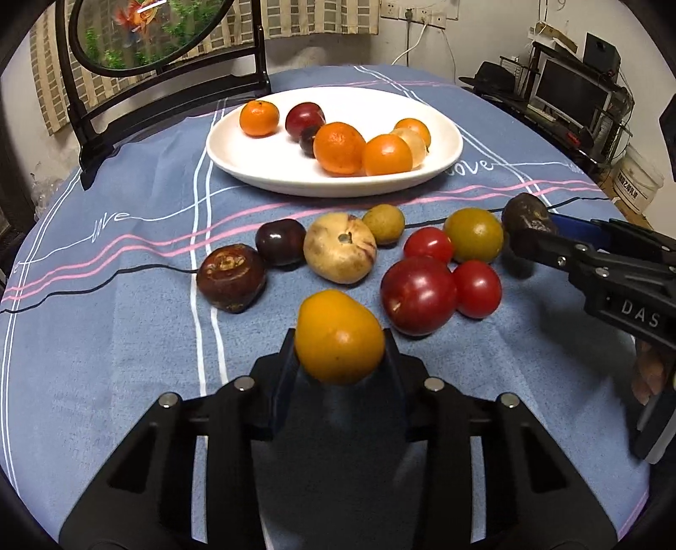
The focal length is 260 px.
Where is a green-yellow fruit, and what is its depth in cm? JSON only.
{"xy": [473, 234], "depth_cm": 13.6}
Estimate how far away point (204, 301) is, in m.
0.14
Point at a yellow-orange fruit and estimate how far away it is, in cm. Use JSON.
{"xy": [339, 336], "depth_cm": 9.5}
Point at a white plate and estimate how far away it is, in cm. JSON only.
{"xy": [261, 164], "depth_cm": 21.8}
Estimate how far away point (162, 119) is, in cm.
31.2
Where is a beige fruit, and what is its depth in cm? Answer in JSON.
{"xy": [340, 252], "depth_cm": 13.4}
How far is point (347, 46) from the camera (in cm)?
77.8
